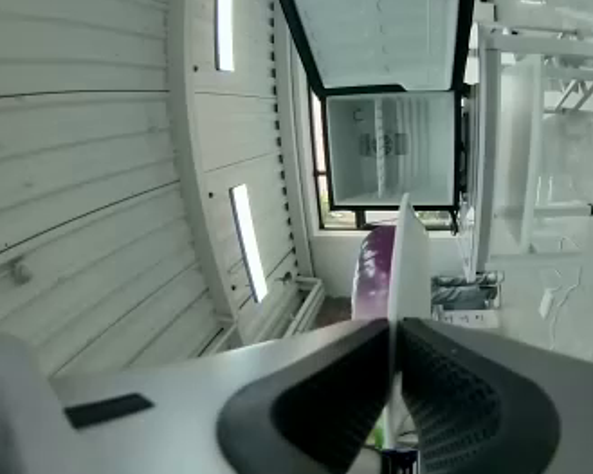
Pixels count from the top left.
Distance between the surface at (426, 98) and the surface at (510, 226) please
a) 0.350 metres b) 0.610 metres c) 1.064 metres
b) 0.610 metres
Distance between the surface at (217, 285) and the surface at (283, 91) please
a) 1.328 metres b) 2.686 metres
b) 2.686 metres
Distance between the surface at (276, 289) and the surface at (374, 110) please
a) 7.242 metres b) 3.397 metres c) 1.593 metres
b) 3.397 metres
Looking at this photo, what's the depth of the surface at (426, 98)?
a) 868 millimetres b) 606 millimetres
a) 868 millimetres
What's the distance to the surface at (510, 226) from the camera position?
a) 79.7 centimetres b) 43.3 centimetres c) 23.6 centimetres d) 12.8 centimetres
a) 79.7 centimetres
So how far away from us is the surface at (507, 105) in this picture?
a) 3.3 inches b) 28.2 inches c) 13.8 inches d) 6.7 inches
b) 28.2 inches
